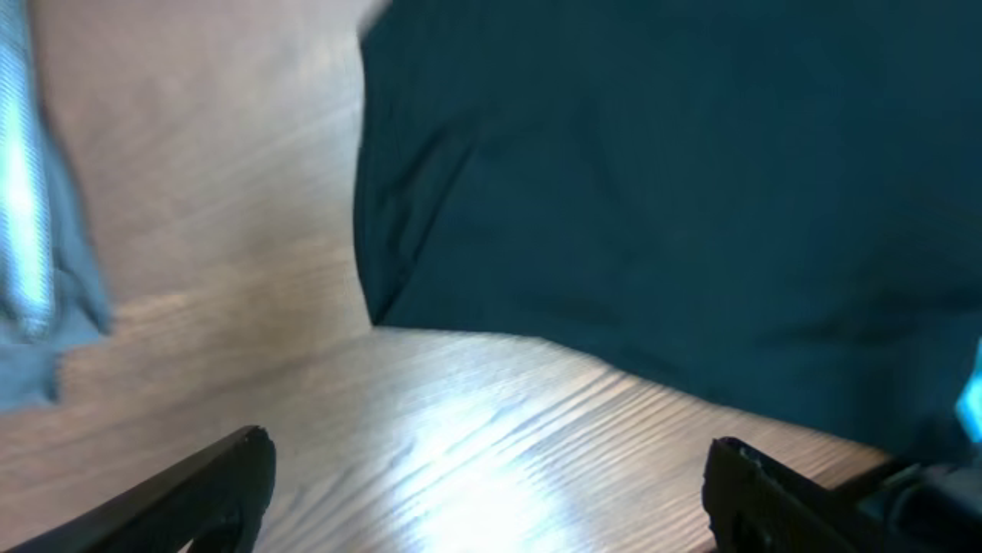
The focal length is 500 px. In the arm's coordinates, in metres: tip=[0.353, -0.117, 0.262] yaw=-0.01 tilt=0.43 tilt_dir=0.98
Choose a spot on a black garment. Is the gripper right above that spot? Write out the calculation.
Black garment: pixel (669, 175)
Going straight down, the gripper lands at: (398, 287)
Error right in the image ≈ 0.210 m
Error up in the image ≈ 0.085 m
Image right, in the arm's axes = (cos(yaw), sin(yaw)) = (cos(-0.01), sin(-0.01)) = (1.000, -0.010)
Image up, in the arm's axes = (-sin(yaw), cos(yaw)) = (0.010, 1.000)
Move = error right × image right + error up × image up = 0.210 × (1.000, -0.010) + 0.085 × (0.010, 1.000) = (0.211, 0.083) m
Goal = tip + move = (0.353, -0.117) + (0.211, 0.083) = (0.564, -0.034) m
Distance to move = √(0.211² + 0.083²) = 0.227 m
Lined up (within 0.02 m)? 0.227 ≥ 0.02, so no
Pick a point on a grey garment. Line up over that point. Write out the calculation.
Grey garment: pixel (28, 360)
Going straight down, the gripper lands at: (398, 287)
Error right in the image ≈ -0.213 m
Error up in the image ≈ -0.037 m
Image right, in the arm's axes = (cos(yaw), sin(yaw)) = (cos(-0.01), sin(-0.01)) = (1.000, -0.010)
Image up, in the arm's axes = (-sin(yaw), cos(yaw)) = (0.010, 1.000)
Move = error right × image right + error up × image up = -0.213 × (1.000, -0.010) + (-0.037) × (0.010, 1.000) = (-0.213, -0.035) m
Goal = tip + move = (0.353, -0.117) + (-0.213, -0.035) = (0.140, -0.152) m
Distance to move = √((-0.213)² + (-0.035)²) = 0.216 m
Lined up before the move (within 0.02 m)? 0.216 ≥ 0.02, so no
